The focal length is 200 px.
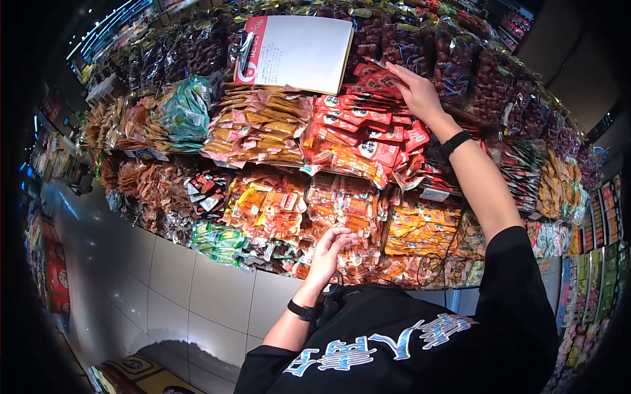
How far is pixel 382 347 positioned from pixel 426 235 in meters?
0.527

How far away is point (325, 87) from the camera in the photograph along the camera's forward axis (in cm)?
44.6

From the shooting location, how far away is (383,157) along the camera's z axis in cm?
46.0

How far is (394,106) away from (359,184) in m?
0.283

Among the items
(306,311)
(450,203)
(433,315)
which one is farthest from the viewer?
(450,203)

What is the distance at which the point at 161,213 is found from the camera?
35.65 inches

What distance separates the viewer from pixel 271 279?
4.723 feet

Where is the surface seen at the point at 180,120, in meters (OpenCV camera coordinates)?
(-0.422, -0.213, 0.430)

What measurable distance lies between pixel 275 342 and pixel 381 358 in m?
0.254

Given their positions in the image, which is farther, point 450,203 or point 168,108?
point 450,203

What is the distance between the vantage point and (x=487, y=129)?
0.521 metres

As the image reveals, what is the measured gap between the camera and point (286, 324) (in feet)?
1.174

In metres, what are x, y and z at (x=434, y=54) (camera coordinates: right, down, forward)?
(0.292, -0.388, 0.398)

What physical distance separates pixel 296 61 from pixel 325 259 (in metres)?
0.470

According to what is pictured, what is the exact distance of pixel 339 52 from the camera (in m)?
0.400

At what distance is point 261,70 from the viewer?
0.436 m

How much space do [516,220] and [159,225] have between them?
4.929 ft

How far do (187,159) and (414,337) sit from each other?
93.3 centimetres

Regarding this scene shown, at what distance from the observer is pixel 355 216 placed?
0.698 metres

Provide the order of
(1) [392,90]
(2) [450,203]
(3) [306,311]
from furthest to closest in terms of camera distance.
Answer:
(2) [450,203] → (1) [392,90] → (3) [306,311]

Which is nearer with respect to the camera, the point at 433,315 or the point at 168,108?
the point at 433,315

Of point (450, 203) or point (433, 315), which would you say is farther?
point (450, 203)

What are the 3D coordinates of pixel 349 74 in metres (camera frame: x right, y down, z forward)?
(0.056, -0.336, 0.484)
